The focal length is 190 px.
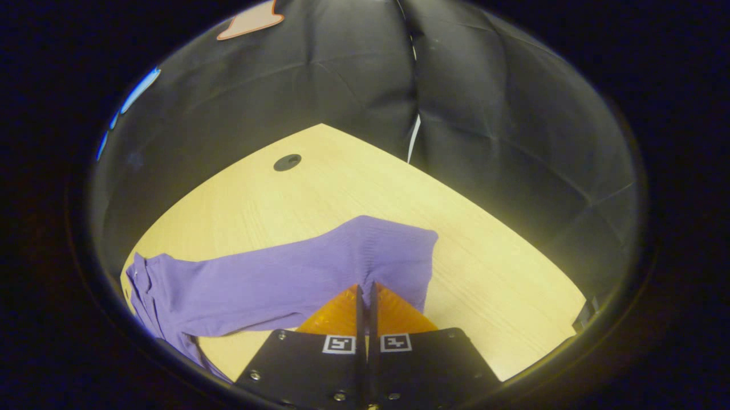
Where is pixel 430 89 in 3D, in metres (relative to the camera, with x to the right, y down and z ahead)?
(0.187, -0.398, 0.397)

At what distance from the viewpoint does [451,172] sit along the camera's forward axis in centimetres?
53.0

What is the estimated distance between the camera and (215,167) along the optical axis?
33.7 cm

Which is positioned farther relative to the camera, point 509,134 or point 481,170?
point 481,170

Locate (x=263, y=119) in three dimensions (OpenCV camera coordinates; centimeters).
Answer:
(-24.9, -24.8, 34.0)

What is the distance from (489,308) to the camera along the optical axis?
0.416 feet

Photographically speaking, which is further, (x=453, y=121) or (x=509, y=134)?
(x=453, y=121)

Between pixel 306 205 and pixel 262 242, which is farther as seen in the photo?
pixel 306 205

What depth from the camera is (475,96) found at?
0.333 metres

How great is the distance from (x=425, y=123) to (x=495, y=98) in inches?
9.95

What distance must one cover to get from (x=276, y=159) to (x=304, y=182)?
0.130 metres

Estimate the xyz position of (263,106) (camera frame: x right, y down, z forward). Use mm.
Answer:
(-241, -277, 314)

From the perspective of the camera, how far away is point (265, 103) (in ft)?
1.025

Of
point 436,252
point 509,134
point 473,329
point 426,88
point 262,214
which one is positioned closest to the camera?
point 473,329

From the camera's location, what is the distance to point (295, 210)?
0.785ft

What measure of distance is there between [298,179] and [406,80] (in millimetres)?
471

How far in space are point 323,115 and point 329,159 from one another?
8.94 inches

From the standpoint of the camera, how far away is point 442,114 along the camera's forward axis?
429mm

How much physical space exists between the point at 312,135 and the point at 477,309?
1.554 feet

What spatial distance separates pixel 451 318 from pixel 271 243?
0.225 metres

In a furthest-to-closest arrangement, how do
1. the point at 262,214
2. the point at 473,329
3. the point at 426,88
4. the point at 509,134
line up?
the point at 426,88 > the point at 509,134 > the point at 262,214 > the point at 473,329

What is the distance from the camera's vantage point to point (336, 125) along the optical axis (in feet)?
1.577

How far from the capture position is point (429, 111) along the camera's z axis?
0.453m
